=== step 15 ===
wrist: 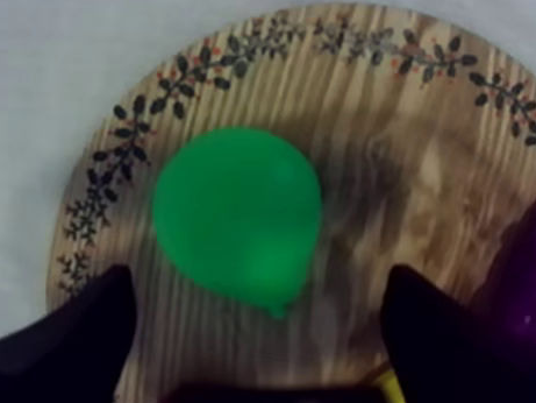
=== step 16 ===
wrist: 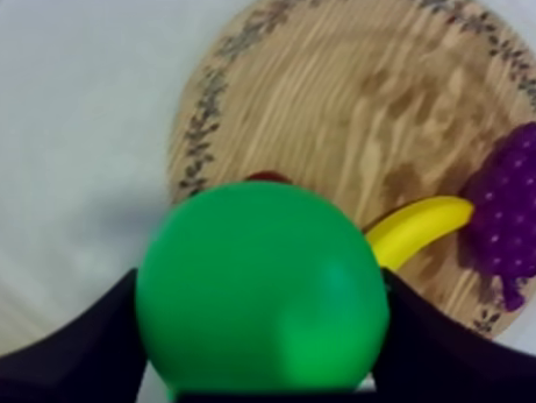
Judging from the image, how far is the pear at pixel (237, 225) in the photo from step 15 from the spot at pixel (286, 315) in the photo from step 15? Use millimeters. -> 84mm.
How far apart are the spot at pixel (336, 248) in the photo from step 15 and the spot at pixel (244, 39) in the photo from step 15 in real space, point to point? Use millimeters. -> 112mm.
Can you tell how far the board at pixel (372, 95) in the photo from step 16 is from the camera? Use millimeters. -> 335mm.
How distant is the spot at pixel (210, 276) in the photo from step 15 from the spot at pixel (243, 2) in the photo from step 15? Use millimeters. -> 136mm.
